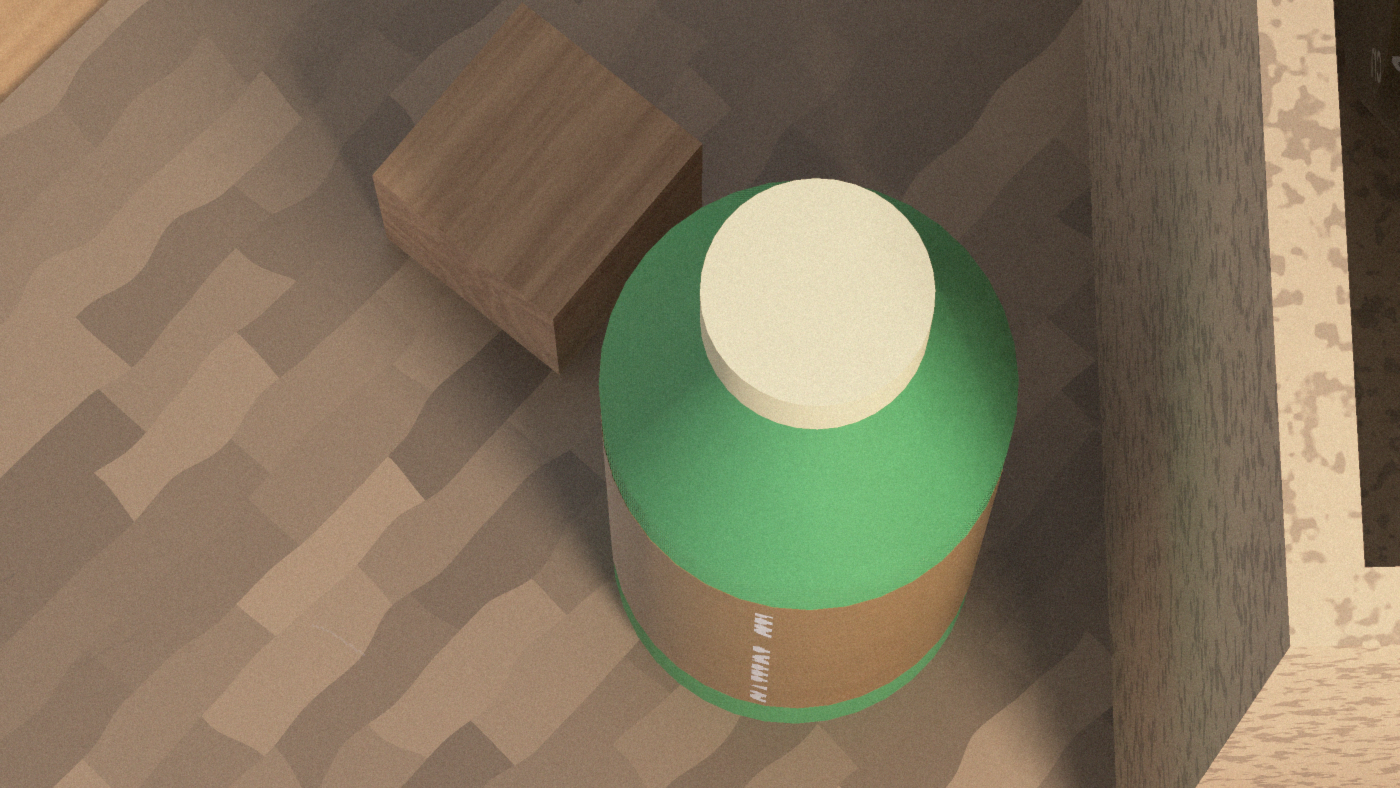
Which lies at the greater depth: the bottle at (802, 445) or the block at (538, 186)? the block
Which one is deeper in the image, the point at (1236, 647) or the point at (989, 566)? the point at (989, 566)
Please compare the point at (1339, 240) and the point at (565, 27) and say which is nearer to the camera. the point at (1339, 240)
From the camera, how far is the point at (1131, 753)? approximately 73 cm
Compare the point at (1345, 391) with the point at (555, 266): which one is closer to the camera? the point at (1345, 391)
